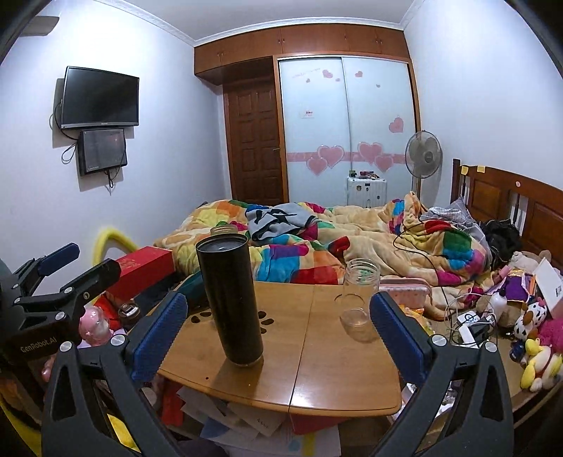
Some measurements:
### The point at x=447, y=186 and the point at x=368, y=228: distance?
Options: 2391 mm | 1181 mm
1181 mm

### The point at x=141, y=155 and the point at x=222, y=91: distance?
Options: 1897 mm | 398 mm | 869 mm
1897 mm

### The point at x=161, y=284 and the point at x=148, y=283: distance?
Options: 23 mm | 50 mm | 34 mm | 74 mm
74 mm

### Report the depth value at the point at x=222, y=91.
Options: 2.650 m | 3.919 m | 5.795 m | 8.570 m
2.650 m

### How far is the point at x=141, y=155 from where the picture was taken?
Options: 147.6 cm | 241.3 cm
147.6 cm

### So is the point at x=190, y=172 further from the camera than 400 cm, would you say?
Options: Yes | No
No

